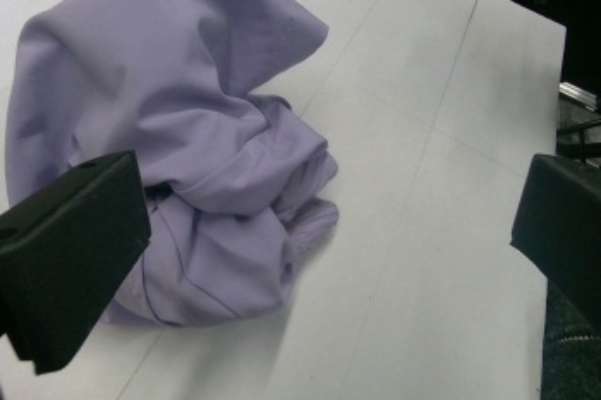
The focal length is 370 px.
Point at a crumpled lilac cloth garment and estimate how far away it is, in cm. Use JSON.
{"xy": [191, 165], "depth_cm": 13.9}
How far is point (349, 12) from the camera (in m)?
0.341
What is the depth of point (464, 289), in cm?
23.2
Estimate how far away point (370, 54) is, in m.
0.320
